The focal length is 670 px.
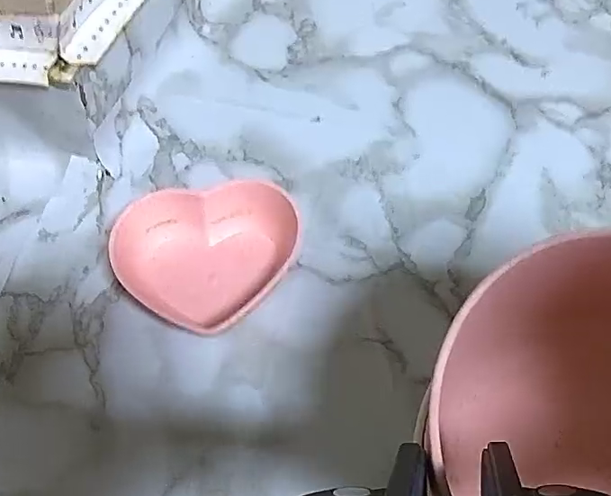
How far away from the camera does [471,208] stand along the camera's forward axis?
300 mm

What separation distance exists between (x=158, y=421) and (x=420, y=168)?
0.163m

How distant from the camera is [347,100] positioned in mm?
338

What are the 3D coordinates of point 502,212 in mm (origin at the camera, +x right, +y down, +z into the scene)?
(89, -17, 299)

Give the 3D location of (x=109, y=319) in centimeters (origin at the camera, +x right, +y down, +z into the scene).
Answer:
(-8.3, 2.8, 27.4)

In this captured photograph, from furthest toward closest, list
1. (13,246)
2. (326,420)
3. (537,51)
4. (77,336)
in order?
(537,51) > (13,246) > (77,336) > (326,420)

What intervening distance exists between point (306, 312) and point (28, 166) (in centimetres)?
16.4

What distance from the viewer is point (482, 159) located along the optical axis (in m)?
0.316

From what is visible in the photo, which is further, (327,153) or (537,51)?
(537,51)

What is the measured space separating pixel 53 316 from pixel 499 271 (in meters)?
0.194

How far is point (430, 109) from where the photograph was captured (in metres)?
0.334

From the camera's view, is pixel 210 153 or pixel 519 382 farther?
pixel 210 153

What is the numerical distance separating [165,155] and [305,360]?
0.126 meters

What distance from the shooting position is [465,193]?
0.304m

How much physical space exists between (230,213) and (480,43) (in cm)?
18.2

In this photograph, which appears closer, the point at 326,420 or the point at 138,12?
the point at 326,420

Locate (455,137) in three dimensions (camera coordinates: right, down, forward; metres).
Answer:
(0.072, -0.055, 0.324)

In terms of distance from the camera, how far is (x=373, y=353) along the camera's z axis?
26.2 cm

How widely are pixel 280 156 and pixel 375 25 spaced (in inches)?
4.40

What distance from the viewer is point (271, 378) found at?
258 millimetres

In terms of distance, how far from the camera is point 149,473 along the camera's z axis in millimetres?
238

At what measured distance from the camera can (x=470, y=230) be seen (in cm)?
29.3

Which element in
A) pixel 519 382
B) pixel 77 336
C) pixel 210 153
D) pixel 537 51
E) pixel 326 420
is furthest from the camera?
pixel 537 51
